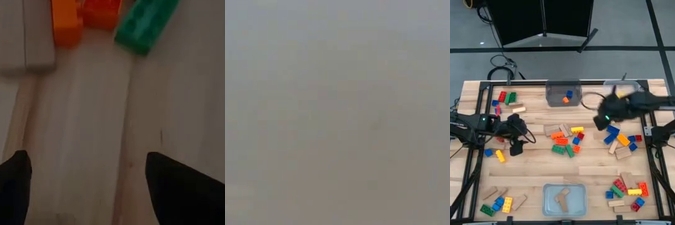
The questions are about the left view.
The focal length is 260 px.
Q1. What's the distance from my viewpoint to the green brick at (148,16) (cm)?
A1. 23.2

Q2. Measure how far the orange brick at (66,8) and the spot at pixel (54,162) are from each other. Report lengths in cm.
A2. 12.4

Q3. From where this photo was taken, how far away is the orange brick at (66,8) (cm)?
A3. 21.1

